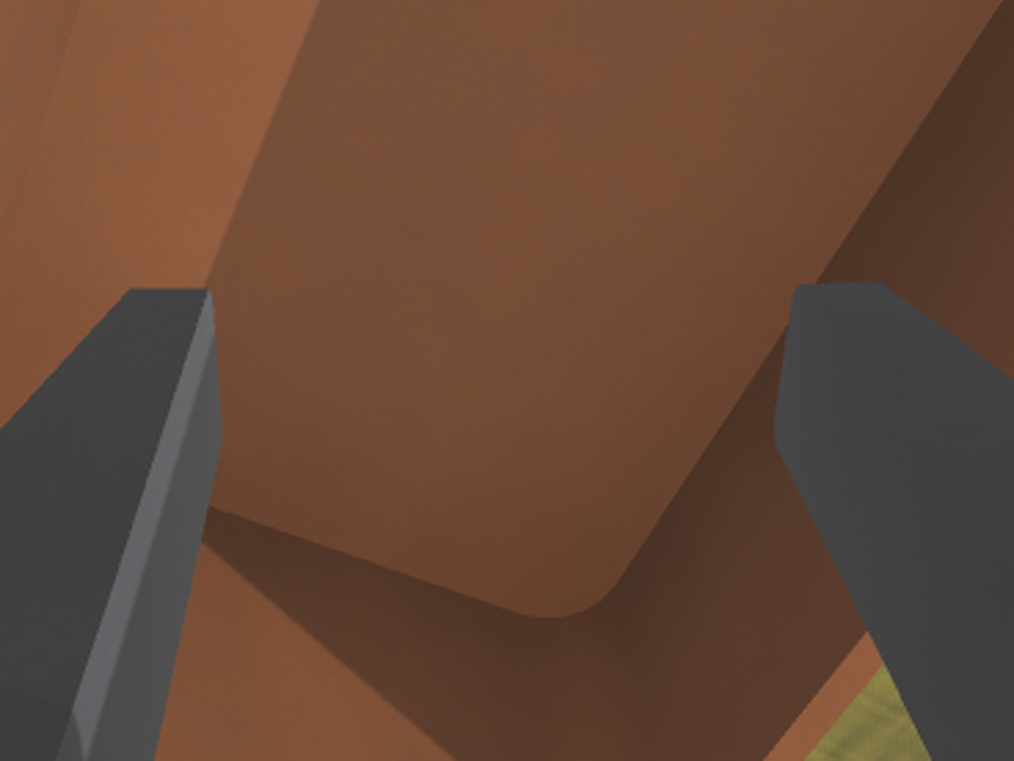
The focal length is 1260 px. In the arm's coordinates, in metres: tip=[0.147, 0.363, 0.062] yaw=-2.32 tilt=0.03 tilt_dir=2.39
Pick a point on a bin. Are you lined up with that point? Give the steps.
Bin: at (585, 122)
Going straight down, the gripper lands at: (459, 112)
Error right in the picture ~ 0.018 m
Error up in the picture ~ -0.001 m
Picture right, in the arm's axes = (cos(yaw), sin(yaw)) = (cos(-2.32), sin(-2.32)) = (-0.681, -0.732)
Picture up, in the arm's axes = (-sin(yaw), cos(yaw)) = (0.732, -0.681)
Move = error right * picture right + error up * picture up = 0.018 * (-0.681, -0.732) + (-0.001) * (0.732, -0.681) = (-0.013, -0.012) m
Target = tip + move = (0.147, 0.363) + (-0.013, -0.012) = (0.134, 0.351) m
Length of the move = sqrt((-0.013)**2 + (-0.012)**2) = 0.018 m
Lined up (within 0.02 m)? 0.018 < 0.02, so yes
